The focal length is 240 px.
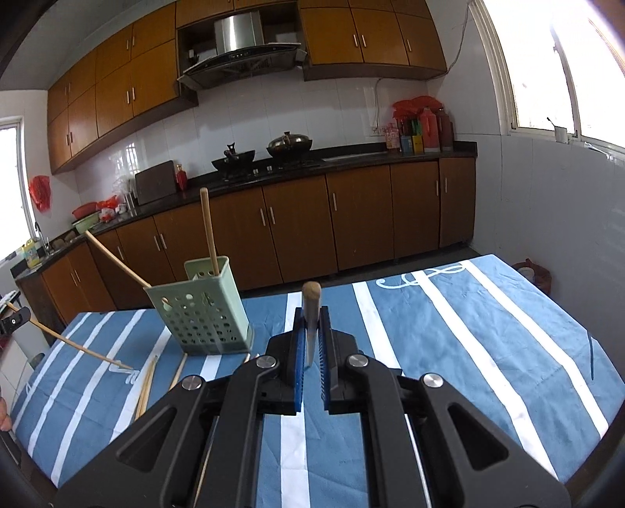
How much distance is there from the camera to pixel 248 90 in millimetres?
1532

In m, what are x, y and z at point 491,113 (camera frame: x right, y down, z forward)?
(1.188, -0.932, 1.054)

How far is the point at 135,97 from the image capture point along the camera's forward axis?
1.088 m

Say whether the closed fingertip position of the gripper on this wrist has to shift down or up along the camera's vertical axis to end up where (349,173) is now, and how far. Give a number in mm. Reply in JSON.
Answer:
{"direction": "up", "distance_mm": 509}

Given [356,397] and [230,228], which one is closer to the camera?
[356,397]

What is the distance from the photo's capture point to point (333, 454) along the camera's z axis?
184 millimetres

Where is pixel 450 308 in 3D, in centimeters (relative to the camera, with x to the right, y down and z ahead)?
(23.4, 9.3, 35.5)

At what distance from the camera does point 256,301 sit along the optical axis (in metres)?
0.465

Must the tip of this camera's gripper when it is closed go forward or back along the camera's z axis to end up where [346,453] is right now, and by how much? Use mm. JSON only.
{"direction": "forward", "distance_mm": 54}

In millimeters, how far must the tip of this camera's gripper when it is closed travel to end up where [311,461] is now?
182

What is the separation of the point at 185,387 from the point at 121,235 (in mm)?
1794

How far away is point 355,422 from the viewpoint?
0.216 m

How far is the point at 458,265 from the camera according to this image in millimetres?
468

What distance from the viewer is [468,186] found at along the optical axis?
4.765ft

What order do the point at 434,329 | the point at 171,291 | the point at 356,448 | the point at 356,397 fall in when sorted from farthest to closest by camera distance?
the point at 434,329, the point at 171,291, the point at 356,448, the point at 356,397

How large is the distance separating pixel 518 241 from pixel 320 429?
1.651 m

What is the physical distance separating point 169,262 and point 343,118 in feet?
5.531

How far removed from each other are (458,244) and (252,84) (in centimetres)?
212.7

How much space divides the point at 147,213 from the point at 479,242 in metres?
2.407

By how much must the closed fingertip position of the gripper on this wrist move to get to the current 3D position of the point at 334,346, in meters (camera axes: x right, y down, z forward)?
(0.007, -0.001, -0.041)

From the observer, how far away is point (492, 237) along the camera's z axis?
140.0cm

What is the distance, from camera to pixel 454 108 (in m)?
1.398

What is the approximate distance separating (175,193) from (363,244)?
1495 mm

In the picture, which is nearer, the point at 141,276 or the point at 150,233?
the point at 150,233

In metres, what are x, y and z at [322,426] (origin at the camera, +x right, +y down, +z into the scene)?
(0.011, 0.191, 0.218)

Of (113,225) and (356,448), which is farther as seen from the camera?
(113,225)

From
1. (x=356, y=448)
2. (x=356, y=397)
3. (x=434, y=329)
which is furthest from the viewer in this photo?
(x=434, y=329)
